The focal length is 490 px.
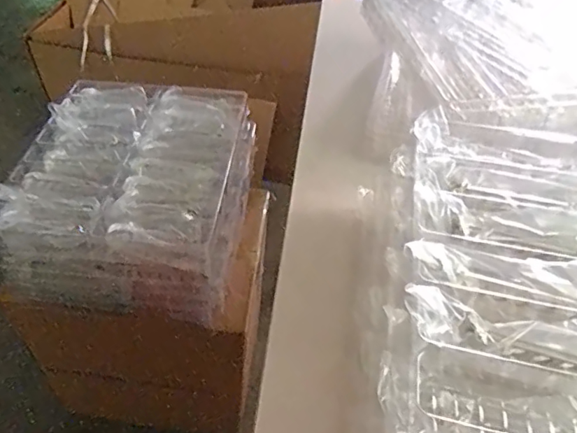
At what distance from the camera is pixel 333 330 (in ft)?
1.58

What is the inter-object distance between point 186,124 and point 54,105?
0.22 meters

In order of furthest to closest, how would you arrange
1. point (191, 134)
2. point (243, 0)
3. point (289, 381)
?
point (243, 0) → point (191, 134) → point (289, 381)

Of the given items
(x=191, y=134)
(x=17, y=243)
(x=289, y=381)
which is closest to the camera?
(x=289, y=381)

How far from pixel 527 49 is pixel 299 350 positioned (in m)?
0.46

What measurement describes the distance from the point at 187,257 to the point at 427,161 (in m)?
0.34

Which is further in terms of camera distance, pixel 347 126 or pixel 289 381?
pixel 347 126

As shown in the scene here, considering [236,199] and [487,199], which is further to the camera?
[236,199]

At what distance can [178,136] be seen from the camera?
0.82m

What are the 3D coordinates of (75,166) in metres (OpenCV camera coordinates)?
(-0.336, -0.078, 0.743)

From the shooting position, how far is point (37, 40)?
158.1cm

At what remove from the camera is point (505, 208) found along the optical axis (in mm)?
430

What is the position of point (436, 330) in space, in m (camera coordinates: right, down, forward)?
(0.093, 0.075, 0.325)

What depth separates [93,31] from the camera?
5.112 ft

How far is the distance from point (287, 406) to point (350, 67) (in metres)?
0.58

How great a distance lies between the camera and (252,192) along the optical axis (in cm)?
97.4

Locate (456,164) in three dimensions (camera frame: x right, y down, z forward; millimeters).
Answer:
(140, -42, 453)

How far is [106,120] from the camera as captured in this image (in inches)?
33.05

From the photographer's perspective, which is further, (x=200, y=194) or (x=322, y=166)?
(x=200, y=194)

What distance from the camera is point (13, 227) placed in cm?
64.1

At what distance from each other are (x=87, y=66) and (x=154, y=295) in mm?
1049

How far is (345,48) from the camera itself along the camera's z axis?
0.85 m

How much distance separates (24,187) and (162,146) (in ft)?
0.73
